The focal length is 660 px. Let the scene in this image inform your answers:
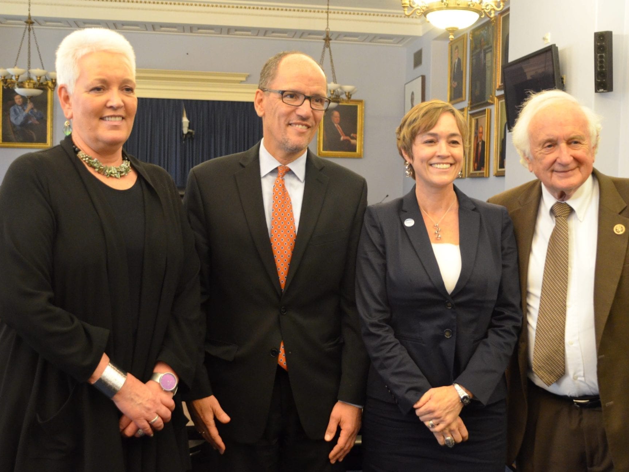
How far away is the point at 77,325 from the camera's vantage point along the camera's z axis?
168 cm

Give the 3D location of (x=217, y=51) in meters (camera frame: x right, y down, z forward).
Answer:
(-1.72, -3.28, 11.79)

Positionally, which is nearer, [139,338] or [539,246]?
[139,338]

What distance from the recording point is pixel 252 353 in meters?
2.14

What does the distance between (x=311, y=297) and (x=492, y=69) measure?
7067mm

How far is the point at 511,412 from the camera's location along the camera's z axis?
2.25 meters

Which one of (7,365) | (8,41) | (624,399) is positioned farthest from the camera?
(8,41)

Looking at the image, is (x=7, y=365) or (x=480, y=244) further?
(x=480, y=244)

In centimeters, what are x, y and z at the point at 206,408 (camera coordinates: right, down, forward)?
(-35, 55, 212)

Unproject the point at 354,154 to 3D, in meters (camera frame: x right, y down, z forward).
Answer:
(0.74, -1.48, 12.08)

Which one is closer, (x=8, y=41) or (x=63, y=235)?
(x=63, y=235)

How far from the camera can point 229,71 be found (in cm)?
1182

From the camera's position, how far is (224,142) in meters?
12.0

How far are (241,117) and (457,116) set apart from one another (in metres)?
10.1

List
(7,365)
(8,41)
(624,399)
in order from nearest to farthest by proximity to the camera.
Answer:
1. (7,365)
2. (624,399)
3. (8,41)

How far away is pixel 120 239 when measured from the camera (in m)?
1.78

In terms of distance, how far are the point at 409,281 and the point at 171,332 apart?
0.75 meters

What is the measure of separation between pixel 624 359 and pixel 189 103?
422 inches

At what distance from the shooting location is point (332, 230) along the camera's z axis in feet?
7.25

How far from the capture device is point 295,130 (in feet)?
7.25

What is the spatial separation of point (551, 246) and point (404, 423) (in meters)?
0.75

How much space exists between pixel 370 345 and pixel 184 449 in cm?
64

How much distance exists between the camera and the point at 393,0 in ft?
33.6
